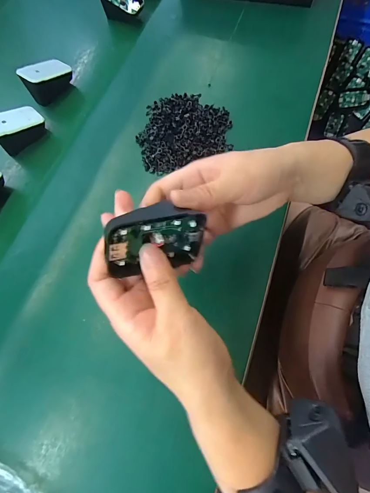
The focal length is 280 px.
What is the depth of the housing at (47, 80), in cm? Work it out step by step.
Endpoints: (30, 94), (70, 66)
Actual span ≈ 7.0 cm
Span in pixels = √((70 − 30)² + (94 − 66)²) = 49 px
Depth = focal length × actual span ÷ span in pixels = 280 × 7.0 ÷ 49 = 40.0 cm
